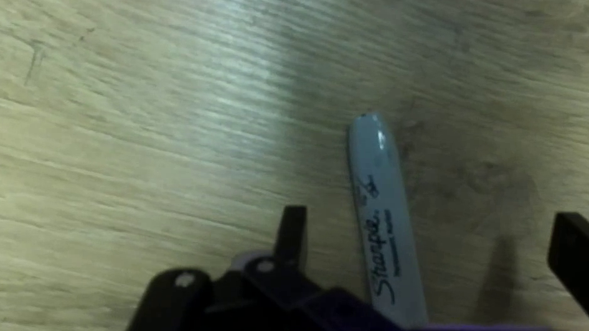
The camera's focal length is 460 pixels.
I need to know: is the surface at <78, 71> over 9.7 cm from the camera?
A: Yes
B: No
Answer: A: Yes
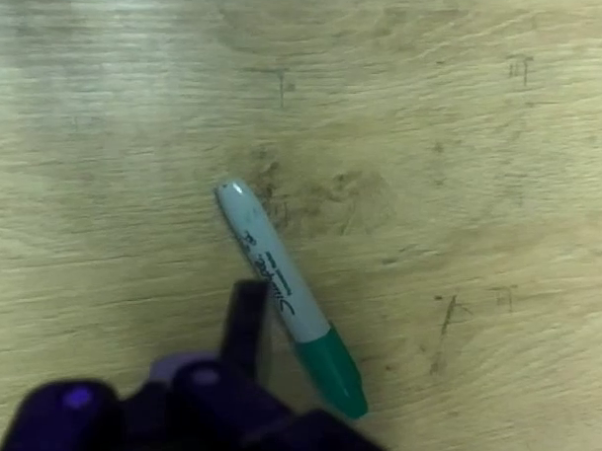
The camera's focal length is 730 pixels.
I need to know: is the surface at <212, 249> over 90 cm from the camera?
A: Yes
B: No
Answer: B: No
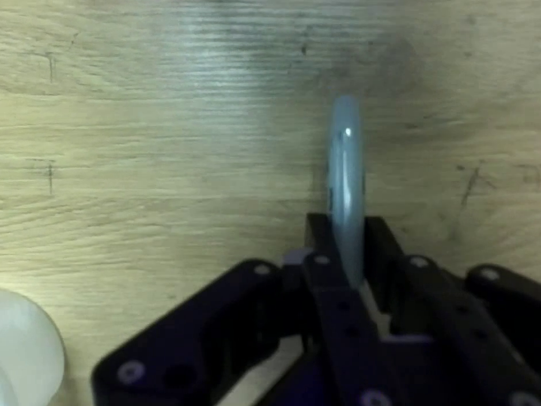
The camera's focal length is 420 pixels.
I need to know: is the surface at <498, 289> over 20 cm from the camera?
A: Yes
B: No
Answer: B: No
